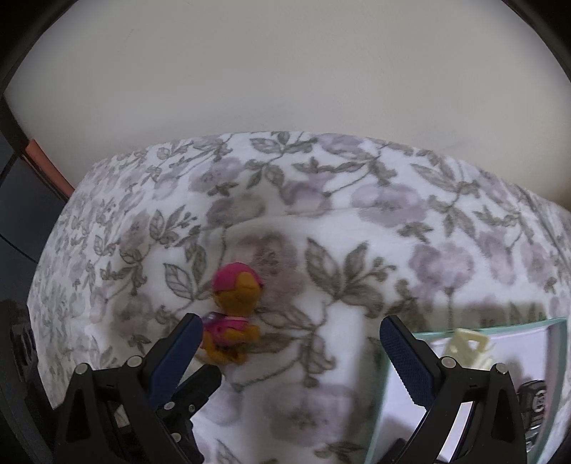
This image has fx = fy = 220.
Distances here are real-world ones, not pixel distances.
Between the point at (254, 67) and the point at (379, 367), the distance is 13.7 inches.
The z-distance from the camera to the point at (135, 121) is 12.6 inches.
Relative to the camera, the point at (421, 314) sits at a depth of 5.7 inches.
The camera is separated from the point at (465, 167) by 7.9 inches.
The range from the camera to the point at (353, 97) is 8.3 inches.
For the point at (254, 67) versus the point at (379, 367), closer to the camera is the point at (379, 367).
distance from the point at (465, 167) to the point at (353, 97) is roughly 6.6 inches
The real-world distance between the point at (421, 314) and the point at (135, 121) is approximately 22.5 inches.
